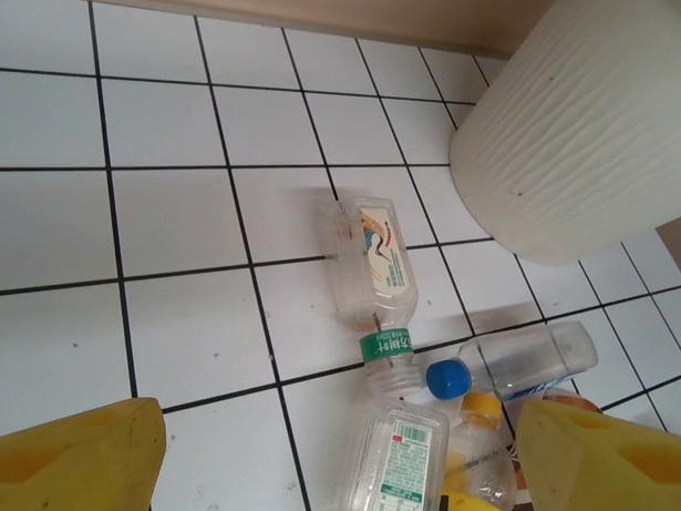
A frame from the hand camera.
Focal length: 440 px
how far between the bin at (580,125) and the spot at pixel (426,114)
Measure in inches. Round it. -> 8 inches
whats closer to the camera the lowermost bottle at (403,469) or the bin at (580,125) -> The lowermost bottle
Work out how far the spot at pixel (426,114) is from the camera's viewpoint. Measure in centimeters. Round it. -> 55 centimeters
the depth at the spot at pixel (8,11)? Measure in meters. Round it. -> 0.39 meters
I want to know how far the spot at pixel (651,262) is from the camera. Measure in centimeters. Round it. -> 59 centimeters
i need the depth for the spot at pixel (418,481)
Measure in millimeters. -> 272 millimeters
